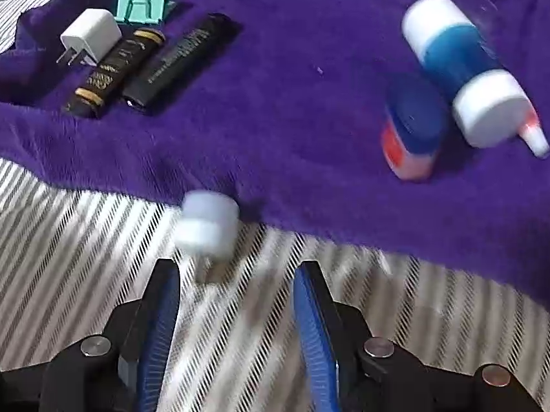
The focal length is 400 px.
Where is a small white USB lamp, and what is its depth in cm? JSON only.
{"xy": [207, 226], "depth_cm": 14.3}
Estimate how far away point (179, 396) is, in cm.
12.8
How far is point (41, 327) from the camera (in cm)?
15.1
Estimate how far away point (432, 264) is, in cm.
13.8
